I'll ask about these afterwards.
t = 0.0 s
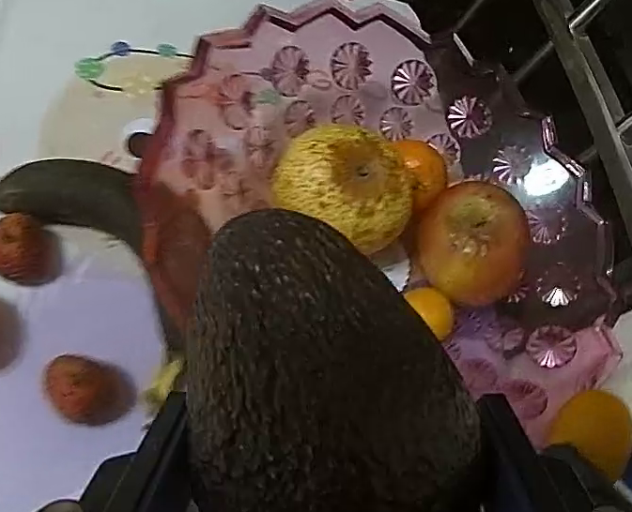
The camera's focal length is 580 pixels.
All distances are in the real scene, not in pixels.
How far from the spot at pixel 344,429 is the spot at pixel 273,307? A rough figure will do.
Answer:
I'd say 0.02 m.
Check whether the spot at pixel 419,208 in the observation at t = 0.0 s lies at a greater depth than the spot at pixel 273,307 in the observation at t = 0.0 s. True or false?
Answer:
true
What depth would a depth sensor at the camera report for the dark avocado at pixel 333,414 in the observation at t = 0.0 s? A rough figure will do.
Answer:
Close to 0.08 m.
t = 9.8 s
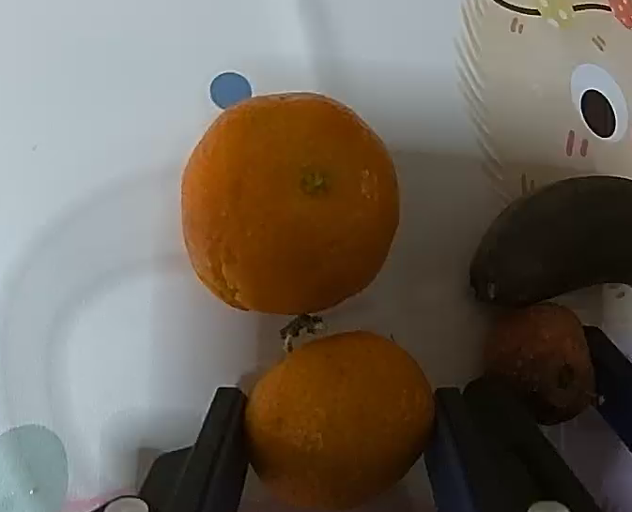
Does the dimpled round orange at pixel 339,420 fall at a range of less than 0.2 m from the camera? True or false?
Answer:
true
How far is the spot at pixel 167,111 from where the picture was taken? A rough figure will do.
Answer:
Somewhere near 0.13 m.
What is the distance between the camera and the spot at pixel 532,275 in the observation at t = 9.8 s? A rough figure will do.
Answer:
Around 0.14 m.
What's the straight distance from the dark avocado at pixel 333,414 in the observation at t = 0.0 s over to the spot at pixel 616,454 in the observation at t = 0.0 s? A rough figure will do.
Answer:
My estimate is 0.14 m.
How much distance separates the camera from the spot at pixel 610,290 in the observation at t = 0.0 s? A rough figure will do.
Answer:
The spot at pixel 610,290 in the observation at t = 0.0 s sits about 0.31 m away.
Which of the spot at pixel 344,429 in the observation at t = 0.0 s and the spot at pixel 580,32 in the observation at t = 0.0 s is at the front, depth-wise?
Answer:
The closer one is the spot at pixel 344,429 in the observation at t = 0.0 s.
